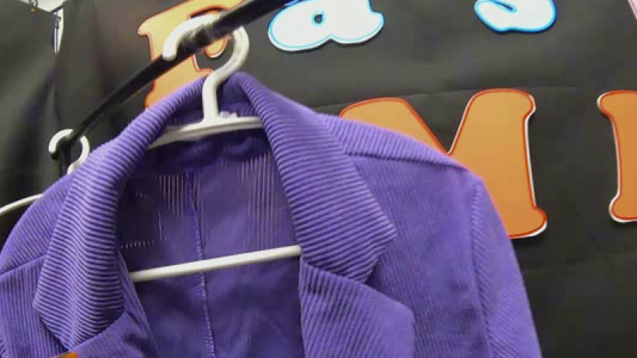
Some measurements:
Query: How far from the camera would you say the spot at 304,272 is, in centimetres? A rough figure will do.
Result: 21
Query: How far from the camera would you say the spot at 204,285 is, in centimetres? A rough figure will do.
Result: 24
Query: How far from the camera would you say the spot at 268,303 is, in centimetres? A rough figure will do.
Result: 24
